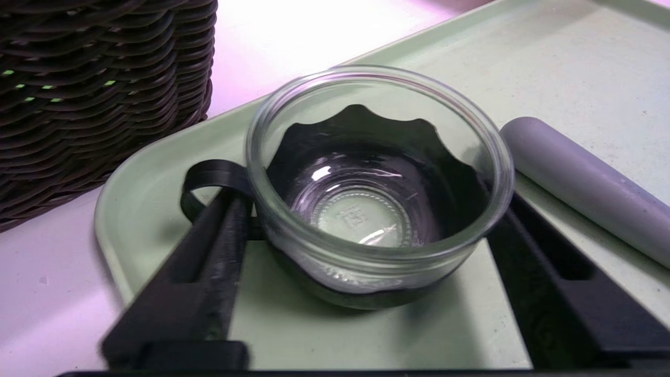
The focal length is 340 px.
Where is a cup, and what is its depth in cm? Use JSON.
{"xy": [377, 177], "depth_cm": 13.4}
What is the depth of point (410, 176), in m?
0.128
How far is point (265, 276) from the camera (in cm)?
12.7
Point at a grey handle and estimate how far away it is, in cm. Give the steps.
Position in the image: (580, 188)
Opposite edges: (577, 210), (608, 165)
Apparent size = sqrt((608 - 577)**2 + (210 - 165)**2) = 55 px
True size ~ 2.2 cm
Distance = focal length * true size / apparent size = 340 * 2.2 / 55 = 13.6 cm
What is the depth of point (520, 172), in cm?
15.6
